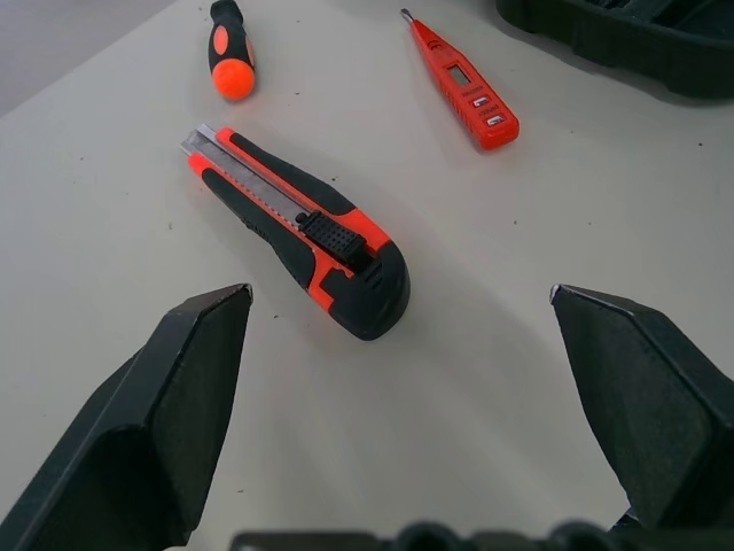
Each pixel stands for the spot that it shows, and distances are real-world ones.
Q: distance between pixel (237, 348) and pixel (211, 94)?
The distance is about 8.0 inches.
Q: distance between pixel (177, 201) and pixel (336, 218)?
The distance is about 3.5 inches.
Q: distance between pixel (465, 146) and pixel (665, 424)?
The distance is about 6.0 inches.
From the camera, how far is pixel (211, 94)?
The camera is 9.8 inches from pixel (211, 94).
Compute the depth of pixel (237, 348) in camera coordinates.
Looks like 3.8 inches.
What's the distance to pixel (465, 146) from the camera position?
Looks like 7.7 inches.
